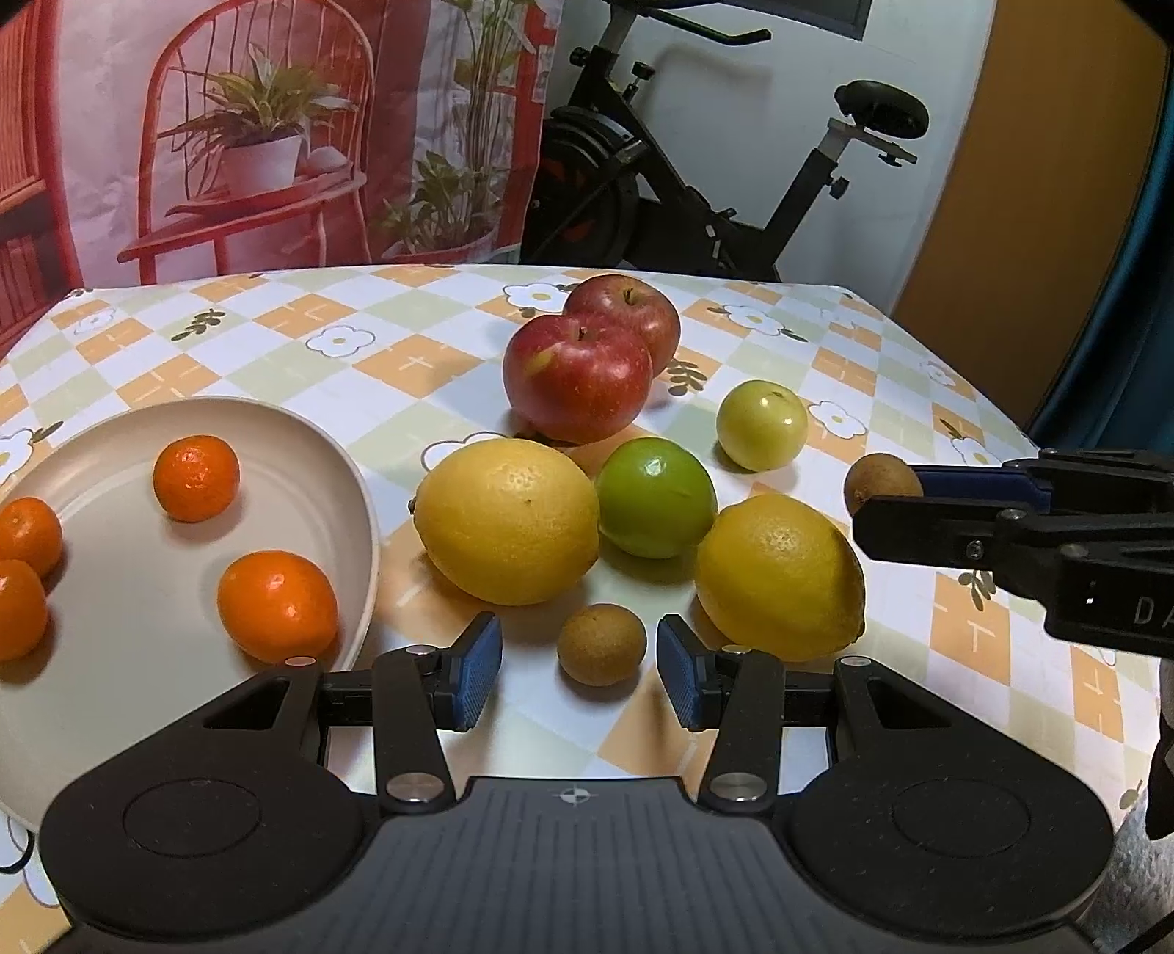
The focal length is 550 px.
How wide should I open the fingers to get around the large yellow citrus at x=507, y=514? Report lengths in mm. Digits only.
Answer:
59
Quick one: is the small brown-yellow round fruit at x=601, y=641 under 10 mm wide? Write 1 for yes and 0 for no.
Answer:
0
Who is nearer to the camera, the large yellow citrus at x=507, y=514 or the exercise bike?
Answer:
large yellow citrus
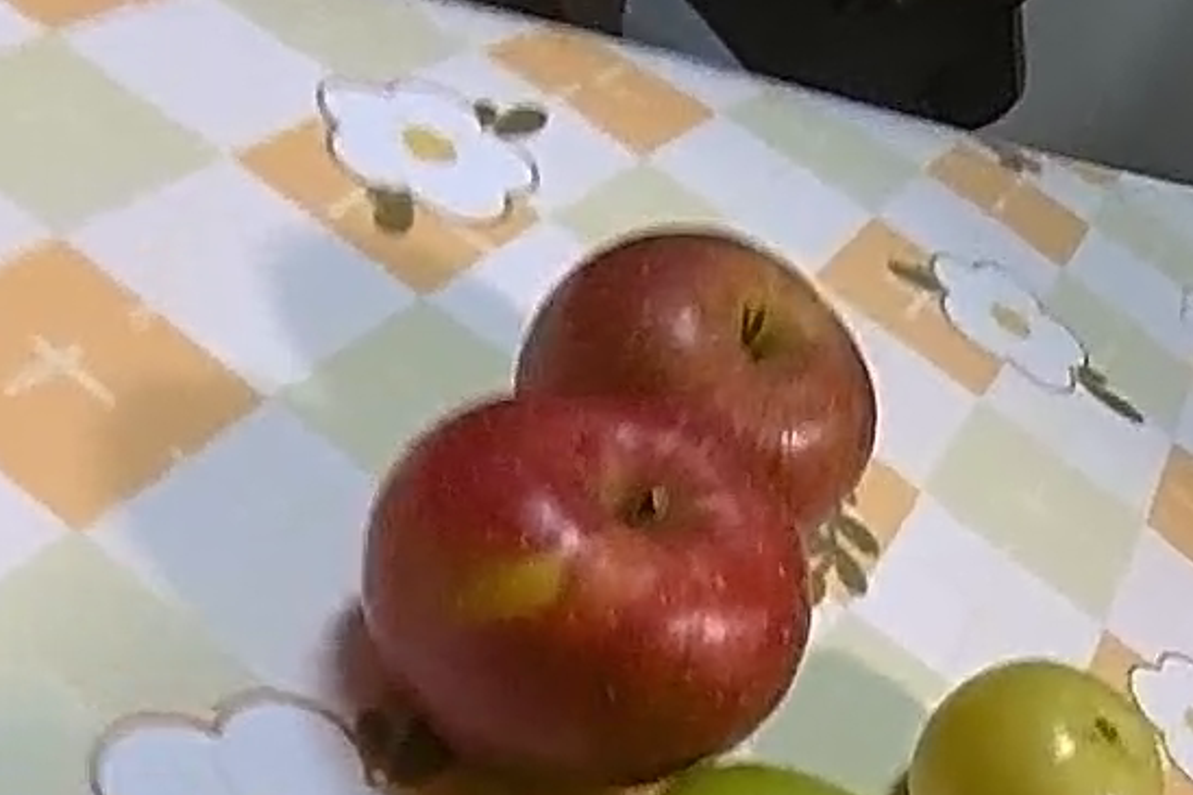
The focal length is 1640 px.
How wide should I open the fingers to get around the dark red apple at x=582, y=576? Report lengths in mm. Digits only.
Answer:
66
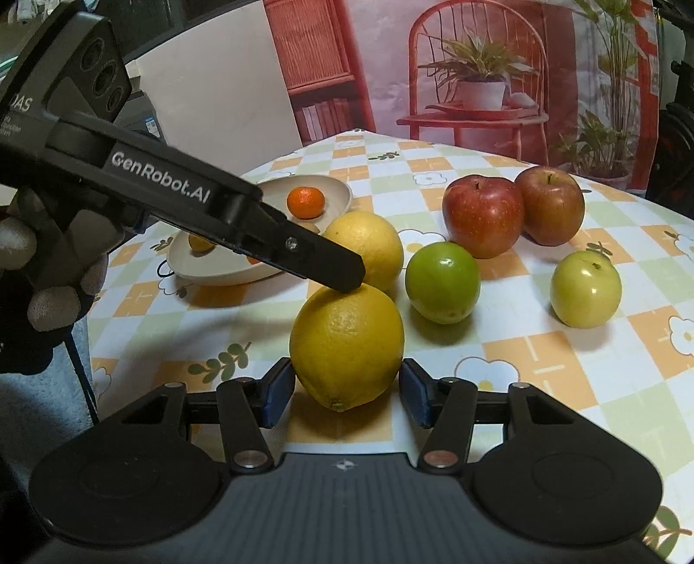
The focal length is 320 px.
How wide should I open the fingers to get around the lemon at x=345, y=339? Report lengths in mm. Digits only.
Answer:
48
